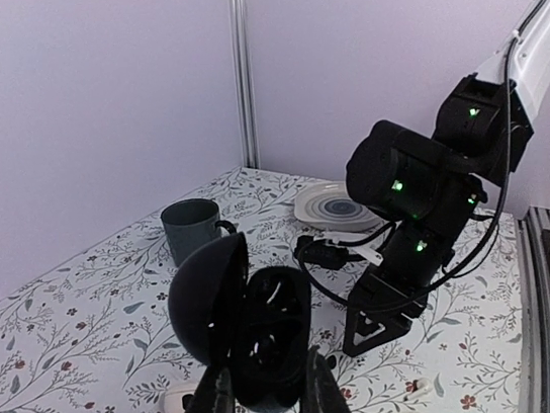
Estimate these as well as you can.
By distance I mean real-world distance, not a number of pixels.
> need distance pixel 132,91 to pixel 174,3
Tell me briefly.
My estimate is 22.4cm.
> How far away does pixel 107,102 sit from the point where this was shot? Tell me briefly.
Approximately 56.7cm.
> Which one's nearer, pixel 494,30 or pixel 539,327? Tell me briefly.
Pixel 539,327 is the nearer one.
